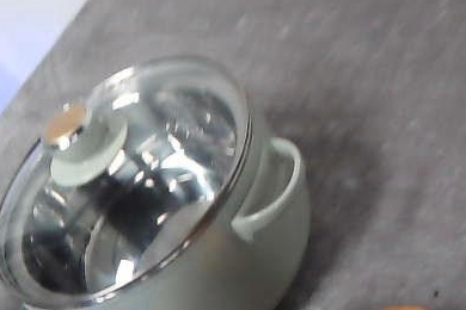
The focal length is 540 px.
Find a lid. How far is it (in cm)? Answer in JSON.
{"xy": [133, 166], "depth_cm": 50.0}
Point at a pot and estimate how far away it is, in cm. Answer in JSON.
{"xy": [154, 211], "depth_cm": 51.8}
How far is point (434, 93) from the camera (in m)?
0.475
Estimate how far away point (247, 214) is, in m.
0.351
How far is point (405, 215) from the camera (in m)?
0.425
